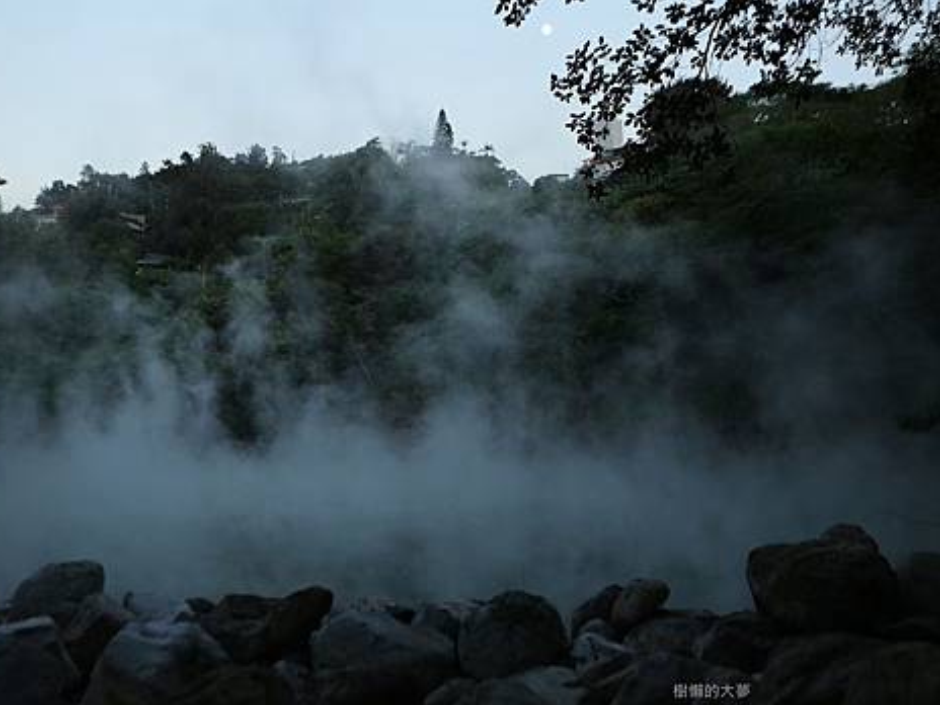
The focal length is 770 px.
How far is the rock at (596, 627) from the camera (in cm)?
625.0
